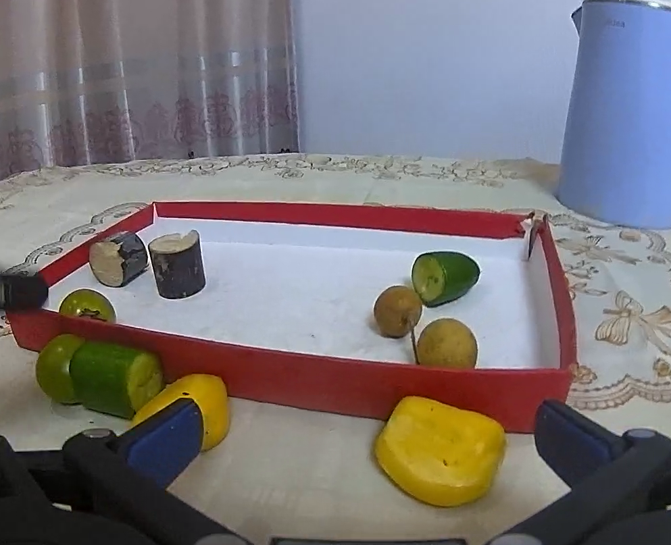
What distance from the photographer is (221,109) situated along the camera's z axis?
4.203 ft

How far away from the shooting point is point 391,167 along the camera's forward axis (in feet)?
2.059

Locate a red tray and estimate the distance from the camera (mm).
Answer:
(315, 379), 205 mm

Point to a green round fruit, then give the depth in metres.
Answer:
(87, 308), 0.252 metres

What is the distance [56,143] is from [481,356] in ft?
3.331

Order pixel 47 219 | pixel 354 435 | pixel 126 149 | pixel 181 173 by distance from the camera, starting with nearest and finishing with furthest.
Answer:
pixel 354 435
pixel 47 219
pixel 181 173
pixel 126 149

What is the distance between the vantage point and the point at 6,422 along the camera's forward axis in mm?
206

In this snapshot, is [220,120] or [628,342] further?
[220,120]

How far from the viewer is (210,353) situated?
212 millimetres

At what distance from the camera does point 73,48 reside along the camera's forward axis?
3.024 ft

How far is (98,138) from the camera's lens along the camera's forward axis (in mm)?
1043

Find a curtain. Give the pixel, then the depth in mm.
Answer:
(45, 21), 816 mm

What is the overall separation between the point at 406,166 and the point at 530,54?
0.603m

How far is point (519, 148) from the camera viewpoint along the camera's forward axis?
1.083 m

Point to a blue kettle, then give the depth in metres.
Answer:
[641,116], 0.392 metres

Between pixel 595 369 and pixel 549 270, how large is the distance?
0.075 m

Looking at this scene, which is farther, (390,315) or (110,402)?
(390,315)

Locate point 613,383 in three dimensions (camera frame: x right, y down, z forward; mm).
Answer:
(138, 55, 220)

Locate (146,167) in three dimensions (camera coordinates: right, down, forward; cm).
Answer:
(-27.7, -15.3, 69.0)

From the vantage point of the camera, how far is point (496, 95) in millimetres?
1071

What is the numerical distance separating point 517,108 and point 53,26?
104.2 cm
